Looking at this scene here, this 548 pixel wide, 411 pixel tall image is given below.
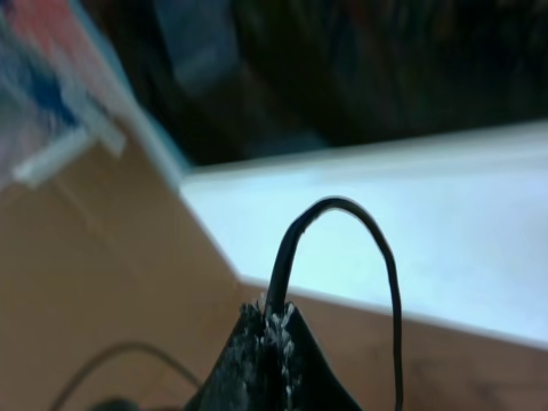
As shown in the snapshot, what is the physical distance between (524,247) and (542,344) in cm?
22.0

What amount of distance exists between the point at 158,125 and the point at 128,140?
0.091m

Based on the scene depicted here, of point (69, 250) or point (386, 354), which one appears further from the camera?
point (69, 250)

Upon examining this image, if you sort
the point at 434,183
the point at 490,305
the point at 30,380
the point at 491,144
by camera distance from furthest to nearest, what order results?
the point at 30,380, the point at 490,305, the point at 434,183, the point at 491,144

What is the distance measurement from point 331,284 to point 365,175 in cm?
37.2

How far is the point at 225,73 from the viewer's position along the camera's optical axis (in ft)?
2.427

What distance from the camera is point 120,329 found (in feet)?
3.017

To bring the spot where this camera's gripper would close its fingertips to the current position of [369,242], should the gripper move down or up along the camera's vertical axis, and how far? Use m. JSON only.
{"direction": "down", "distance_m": 0.035}

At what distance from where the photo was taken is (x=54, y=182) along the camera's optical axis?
83.9 cm

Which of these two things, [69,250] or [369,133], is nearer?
[369,133]

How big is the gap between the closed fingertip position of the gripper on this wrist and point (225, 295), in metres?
1.078

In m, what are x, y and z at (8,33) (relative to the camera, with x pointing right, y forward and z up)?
(-0.581, 0.783, 0.376)

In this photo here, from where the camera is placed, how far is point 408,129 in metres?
0.582

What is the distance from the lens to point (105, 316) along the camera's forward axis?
0.896 m

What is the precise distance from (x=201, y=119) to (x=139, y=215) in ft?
1.006

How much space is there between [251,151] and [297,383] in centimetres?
80.2

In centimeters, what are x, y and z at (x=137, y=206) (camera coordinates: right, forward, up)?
(-35.9, 96.4, -0.1)

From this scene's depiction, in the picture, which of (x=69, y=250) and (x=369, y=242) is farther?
(x=69, y=250)

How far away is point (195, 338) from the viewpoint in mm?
1057

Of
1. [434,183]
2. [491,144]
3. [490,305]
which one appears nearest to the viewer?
[491,144]

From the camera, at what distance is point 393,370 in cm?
70.1

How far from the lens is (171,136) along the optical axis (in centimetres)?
100.1

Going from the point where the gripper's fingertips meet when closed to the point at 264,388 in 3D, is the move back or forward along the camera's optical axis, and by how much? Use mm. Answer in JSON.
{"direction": "back", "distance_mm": 35}

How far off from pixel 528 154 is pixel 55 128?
91.3 centimetres

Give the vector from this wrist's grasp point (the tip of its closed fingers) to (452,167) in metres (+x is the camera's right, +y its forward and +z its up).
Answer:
(0.242, 0.406, 0.086)

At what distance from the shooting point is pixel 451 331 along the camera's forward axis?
2.321ft

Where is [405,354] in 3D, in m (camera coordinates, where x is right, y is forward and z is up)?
(0.252, 0.715, -0.285)
